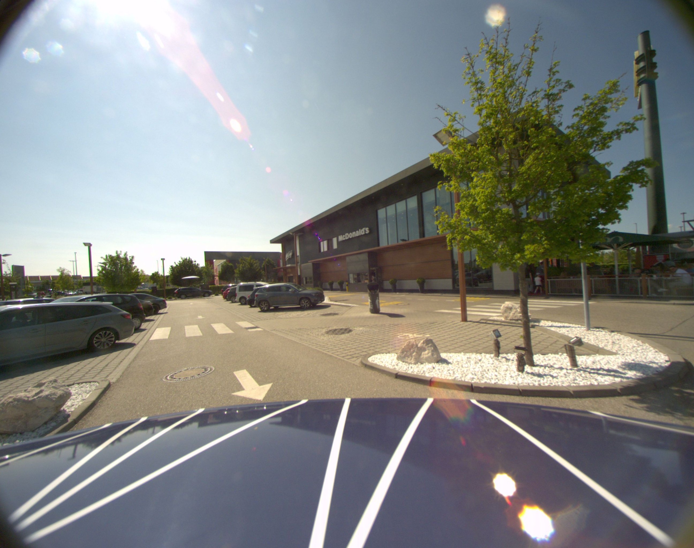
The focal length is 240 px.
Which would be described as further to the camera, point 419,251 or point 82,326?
point 419,251

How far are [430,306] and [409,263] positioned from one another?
25.9 feet

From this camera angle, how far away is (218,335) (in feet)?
30.0

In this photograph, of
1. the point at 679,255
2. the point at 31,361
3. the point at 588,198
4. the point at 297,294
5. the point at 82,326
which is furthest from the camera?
the point at 679,255

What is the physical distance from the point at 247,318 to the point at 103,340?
6734 mm

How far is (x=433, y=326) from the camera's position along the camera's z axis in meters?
7.96

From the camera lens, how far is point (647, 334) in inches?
219

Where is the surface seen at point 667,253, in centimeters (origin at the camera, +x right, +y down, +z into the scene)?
(2153, -159, 1644)

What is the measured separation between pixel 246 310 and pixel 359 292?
11.1 meters

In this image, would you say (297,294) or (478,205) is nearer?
(478,205)

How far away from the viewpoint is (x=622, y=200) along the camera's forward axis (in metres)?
3.03

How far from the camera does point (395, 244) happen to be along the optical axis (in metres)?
19.2

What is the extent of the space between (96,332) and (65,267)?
237 feet

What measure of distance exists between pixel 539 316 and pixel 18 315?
14.5 metres

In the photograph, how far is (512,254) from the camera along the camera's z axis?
11.1 feet

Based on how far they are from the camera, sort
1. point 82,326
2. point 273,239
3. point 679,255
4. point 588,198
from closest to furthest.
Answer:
1. point 588,198
2. point 82,326
3. point 679,255
4. point 273,239

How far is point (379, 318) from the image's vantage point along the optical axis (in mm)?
10029

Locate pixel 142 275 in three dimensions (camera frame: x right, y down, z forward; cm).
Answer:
(-2051, -13, 2421)

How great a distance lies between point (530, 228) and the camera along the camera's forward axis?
369cm

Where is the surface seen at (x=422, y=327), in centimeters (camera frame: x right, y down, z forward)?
(243, 166, 799)

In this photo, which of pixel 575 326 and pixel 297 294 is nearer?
pixel 575 326

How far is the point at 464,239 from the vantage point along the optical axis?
4.03 meters

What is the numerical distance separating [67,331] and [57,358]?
652 millimetres
